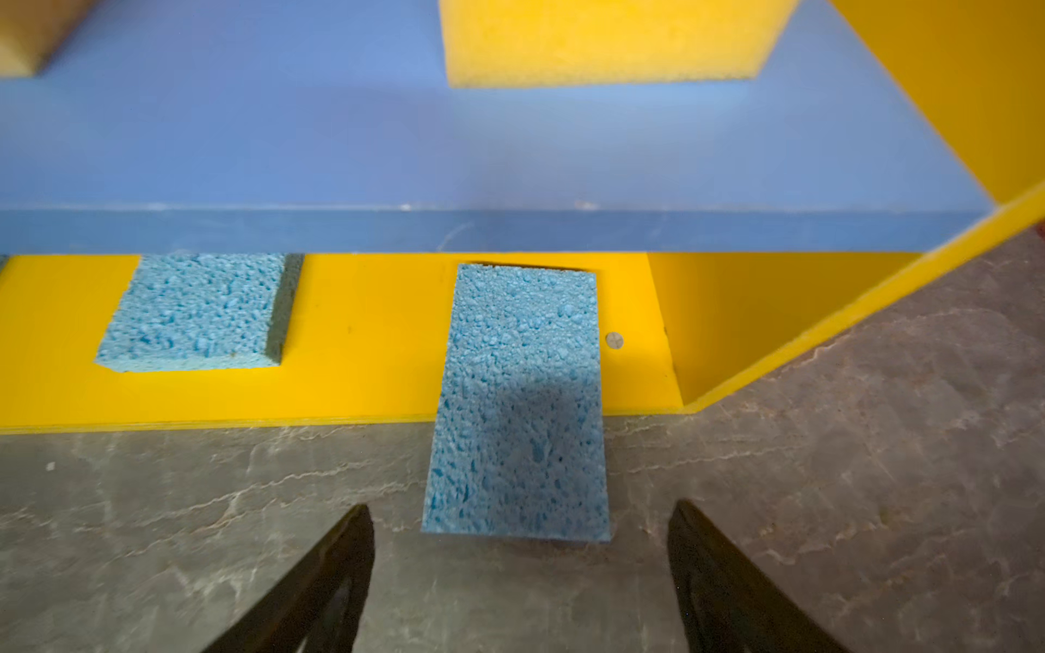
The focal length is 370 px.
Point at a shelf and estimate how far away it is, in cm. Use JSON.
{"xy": [368, 339], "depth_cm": 19.5}
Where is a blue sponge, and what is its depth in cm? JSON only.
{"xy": [517, 396], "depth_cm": 17.1}
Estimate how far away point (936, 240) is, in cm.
7.7
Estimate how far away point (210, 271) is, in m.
0.191
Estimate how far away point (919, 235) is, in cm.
7.5
